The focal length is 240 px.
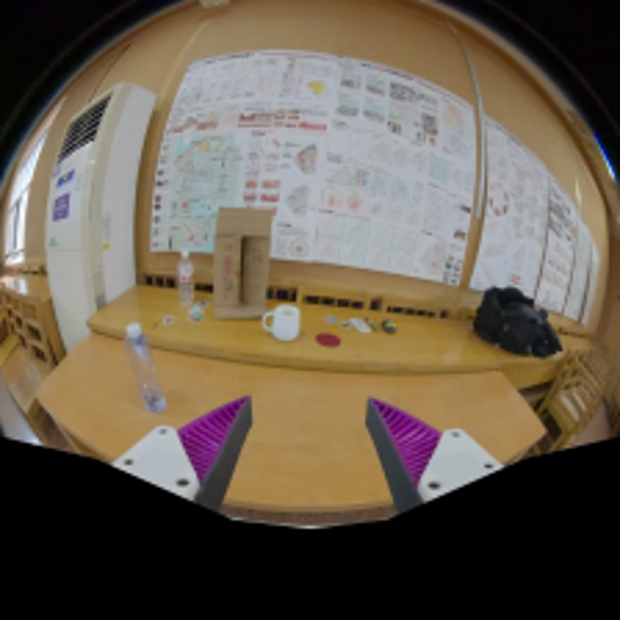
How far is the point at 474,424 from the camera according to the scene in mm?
554

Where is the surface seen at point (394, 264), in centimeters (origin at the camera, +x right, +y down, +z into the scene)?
(41.2, -22.0, 112.6)

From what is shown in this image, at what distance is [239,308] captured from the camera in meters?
0.967

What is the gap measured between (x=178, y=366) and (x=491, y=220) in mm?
1630

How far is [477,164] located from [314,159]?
0.916 meters

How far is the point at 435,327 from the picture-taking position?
3.547 ft

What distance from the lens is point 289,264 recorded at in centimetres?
112.4

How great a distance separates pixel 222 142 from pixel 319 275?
809 millimetres

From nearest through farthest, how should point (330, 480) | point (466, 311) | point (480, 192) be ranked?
point (330, 480) → point (480, 192) → point (466, 311)

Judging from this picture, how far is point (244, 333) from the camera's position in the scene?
0.813 metres

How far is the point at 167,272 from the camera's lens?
3.638 ft

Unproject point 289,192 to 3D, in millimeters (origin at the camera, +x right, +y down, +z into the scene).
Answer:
(-93, -514, 978)

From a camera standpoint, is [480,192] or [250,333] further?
[480,192]

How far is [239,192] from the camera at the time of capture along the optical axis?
0.969 m

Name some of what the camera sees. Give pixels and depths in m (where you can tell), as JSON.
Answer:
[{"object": "black bag", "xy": [513, 322], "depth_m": 0.862}, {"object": "white mug", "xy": [280, 322], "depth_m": 0.772}, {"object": "white air conditioner", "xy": [78, 208]}, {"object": "wall", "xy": [388, 40]}, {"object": "wooden table", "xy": [305, 388], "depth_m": 0.673}, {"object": "clear plastic water bottle", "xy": [189, 283]}]

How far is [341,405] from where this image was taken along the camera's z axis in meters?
0.627

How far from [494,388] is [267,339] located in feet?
3.008

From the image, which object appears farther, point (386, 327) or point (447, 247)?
point (447, 247)
